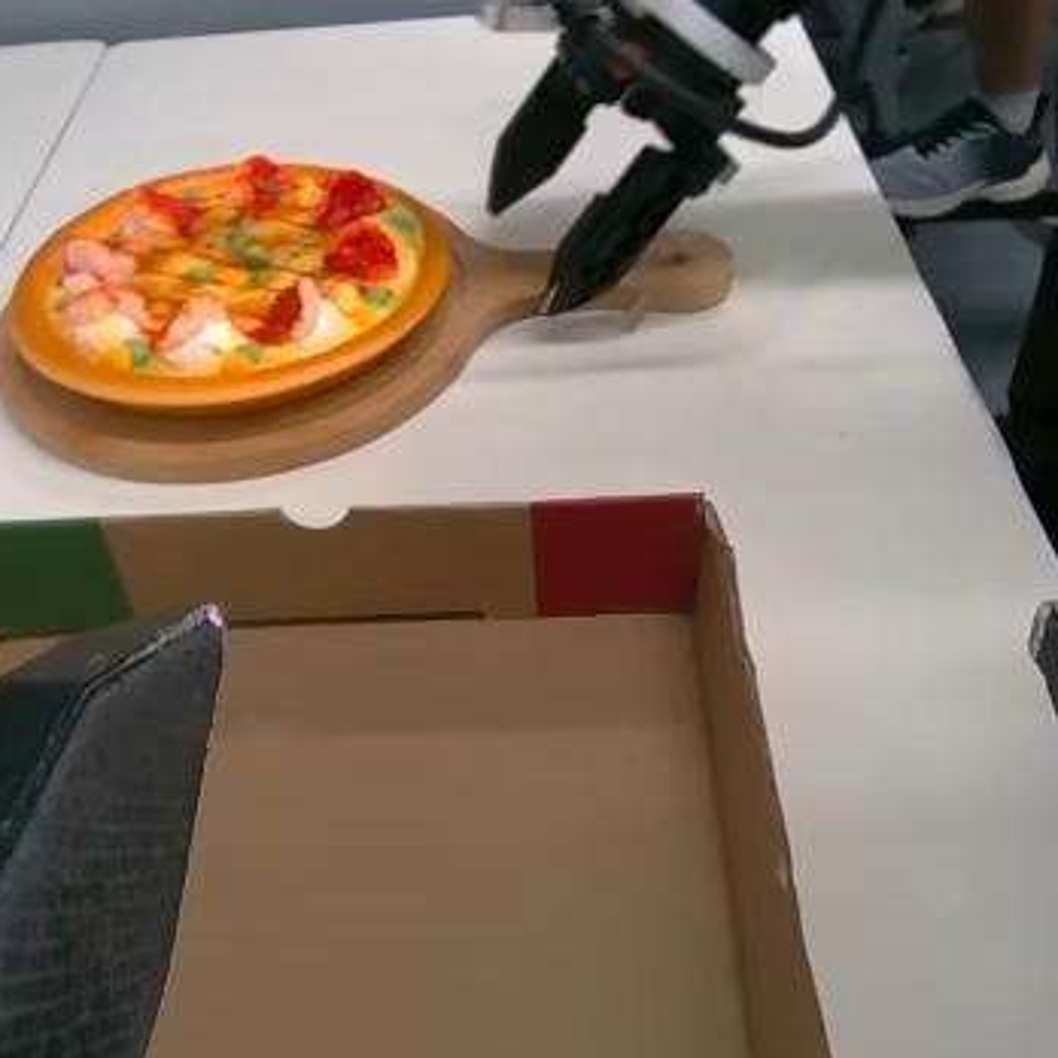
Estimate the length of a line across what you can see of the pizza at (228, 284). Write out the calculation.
Actual span ≈ 15.9 cm
Edge pixels: (17, 335), (437, 235)
Span in pixels = √((437 − 17)² + (335 − 235)²) = 432 px
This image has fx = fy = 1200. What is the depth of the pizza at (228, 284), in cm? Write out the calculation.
Distance = focal length × actual span / span in pixels = 1200 × 15.9 / 432 = 44.2 cm
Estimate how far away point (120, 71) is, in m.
0.667
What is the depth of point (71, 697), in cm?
7.3
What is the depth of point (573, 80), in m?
0.433
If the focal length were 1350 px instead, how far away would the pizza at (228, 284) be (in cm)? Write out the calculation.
Distance = focal length × actual span / span in pixels = 1350 × 15.9 / 432 = 49.7 cm
